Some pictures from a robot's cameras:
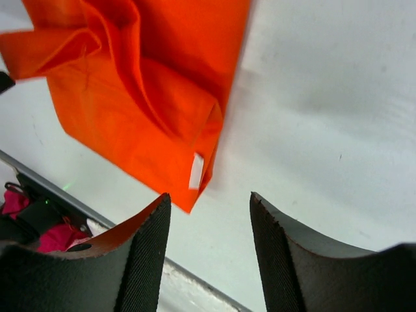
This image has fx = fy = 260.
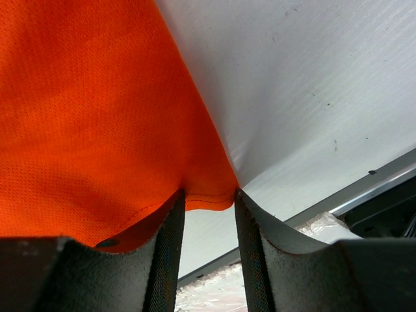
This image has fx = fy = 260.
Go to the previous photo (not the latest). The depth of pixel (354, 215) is twenty-one centimetres.
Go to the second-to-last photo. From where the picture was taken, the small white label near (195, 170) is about twenty-three centimetres away.
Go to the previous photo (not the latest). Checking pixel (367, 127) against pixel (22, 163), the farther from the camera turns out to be pixel (22, 163).
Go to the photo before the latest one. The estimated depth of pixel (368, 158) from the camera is eighteen centimetres.
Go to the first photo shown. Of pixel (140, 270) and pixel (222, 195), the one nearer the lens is pixel (140, 270).
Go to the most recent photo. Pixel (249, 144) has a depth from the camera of thirteen centimetres.
